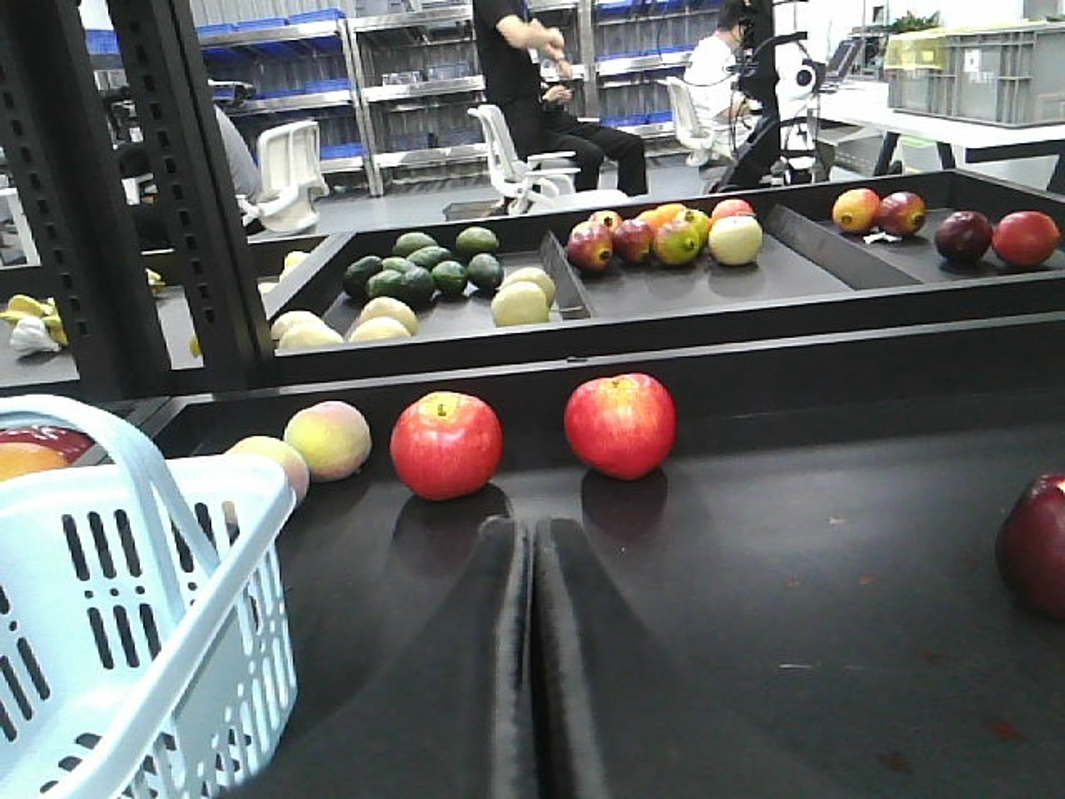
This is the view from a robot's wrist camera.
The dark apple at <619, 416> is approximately 96 millimetres in width.
